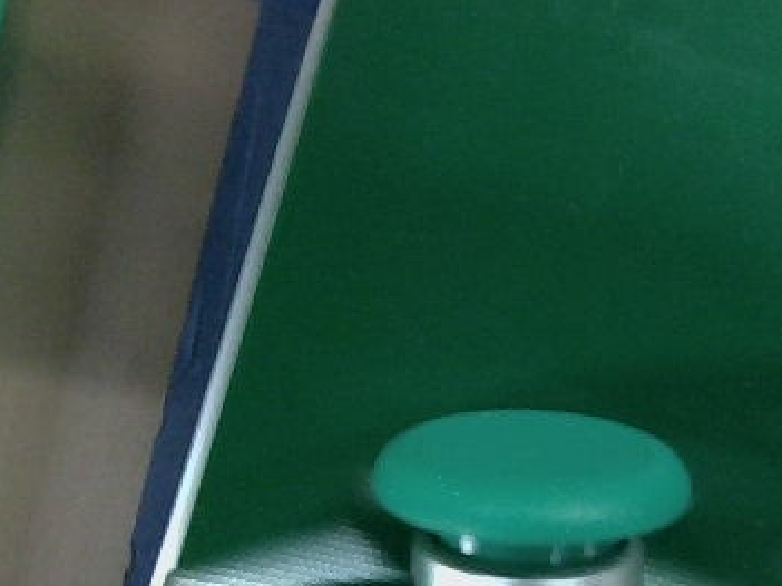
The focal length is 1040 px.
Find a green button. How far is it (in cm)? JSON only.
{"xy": [553, 486], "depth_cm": 12.7}
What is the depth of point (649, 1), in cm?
13.6
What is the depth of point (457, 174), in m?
0.137
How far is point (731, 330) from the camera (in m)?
0.144
